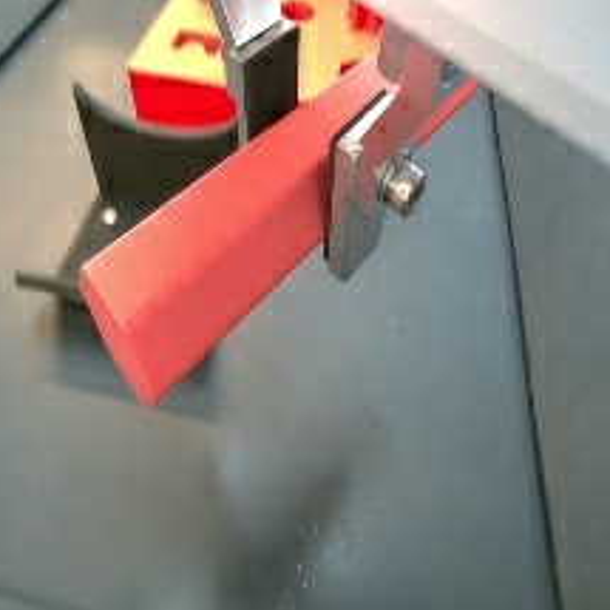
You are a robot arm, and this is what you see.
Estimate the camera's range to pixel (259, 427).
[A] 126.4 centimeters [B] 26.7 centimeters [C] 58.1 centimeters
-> B
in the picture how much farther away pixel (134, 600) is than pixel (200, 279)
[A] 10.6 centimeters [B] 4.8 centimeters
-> A
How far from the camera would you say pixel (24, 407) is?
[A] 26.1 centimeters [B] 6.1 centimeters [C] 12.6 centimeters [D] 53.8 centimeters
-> A
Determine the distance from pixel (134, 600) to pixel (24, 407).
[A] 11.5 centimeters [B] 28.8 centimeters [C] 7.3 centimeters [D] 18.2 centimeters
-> A
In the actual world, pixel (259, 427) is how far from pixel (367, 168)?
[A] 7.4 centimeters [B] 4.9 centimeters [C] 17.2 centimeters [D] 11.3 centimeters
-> C
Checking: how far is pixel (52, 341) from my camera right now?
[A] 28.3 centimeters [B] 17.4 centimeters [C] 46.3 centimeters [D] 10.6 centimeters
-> A
